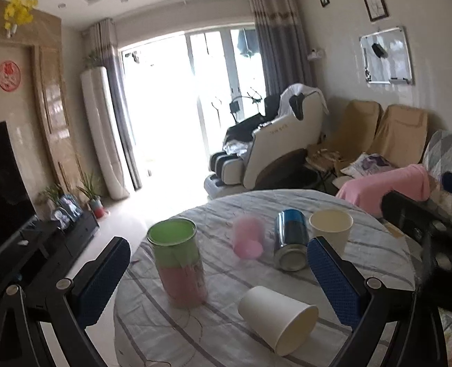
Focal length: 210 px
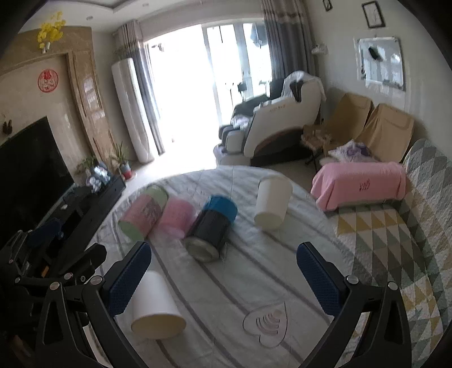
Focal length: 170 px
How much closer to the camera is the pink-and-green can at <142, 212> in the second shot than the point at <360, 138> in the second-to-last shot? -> 1.3 metres.
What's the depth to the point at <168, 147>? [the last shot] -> Approximately 2.9 metres.
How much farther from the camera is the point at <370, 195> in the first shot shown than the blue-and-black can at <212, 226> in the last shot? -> 0.5 metres.
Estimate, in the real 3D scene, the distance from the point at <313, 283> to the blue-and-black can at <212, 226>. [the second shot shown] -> Approximately 0.2 metres.
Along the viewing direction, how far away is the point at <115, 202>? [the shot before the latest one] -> Approximately 2.4 metres.
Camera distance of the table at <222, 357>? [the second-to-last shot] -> Approximately 0.2 metres.
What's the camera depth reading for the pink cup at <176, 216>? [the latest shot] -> Approximately 0.3 metres.
